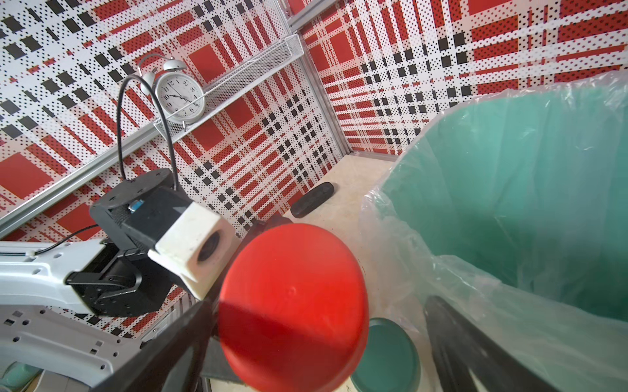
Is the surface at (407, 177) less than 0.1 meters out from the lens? No.
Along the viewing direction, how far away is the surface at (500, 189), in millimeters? About 295 millimeters.
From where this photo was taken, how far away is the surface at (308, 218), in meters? About 0.711 meters.
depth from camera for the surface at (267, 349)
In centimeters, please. About 8.0 centimeters.
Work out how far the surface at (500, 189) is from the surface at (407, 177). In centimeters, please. About 15.3 centimeters.
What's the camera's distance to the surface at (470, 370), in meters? About 0.072 meters.
